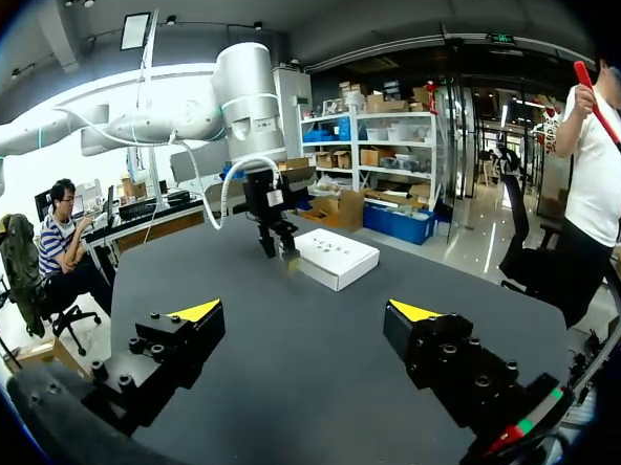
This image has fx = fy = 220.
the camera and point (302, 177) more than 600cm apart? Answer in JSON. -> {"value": false}
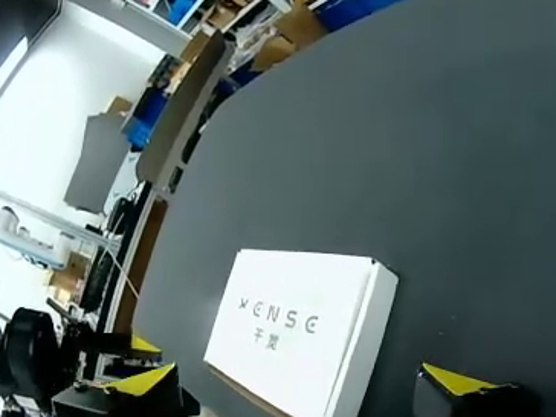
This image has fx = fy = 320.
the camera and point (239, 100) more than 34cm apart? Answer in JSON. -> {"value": true}
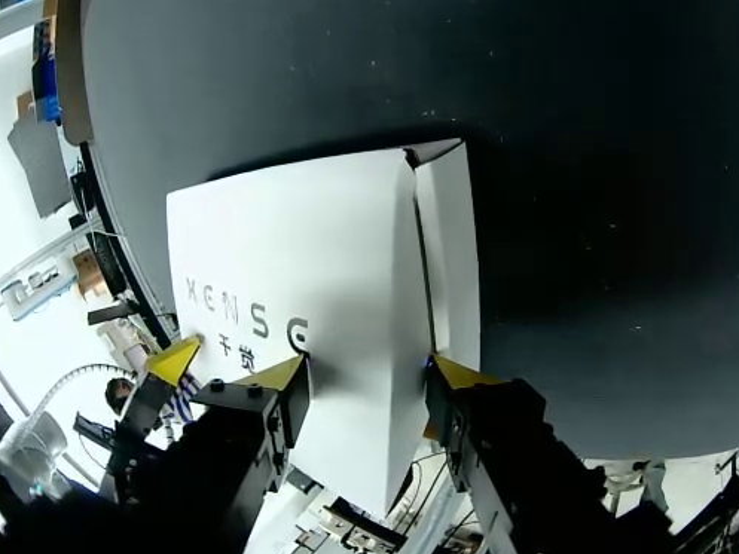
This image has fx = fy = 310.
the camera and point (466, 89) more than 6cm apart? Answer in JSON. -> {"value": true}
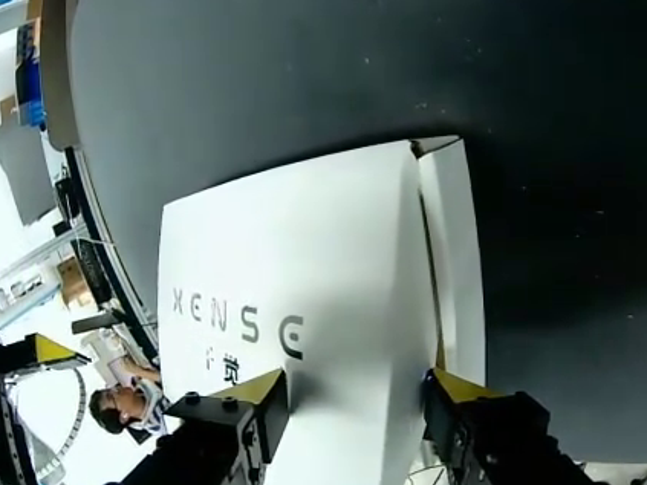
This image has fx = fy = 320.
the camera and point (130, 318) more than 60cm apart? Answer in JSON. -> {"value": true}
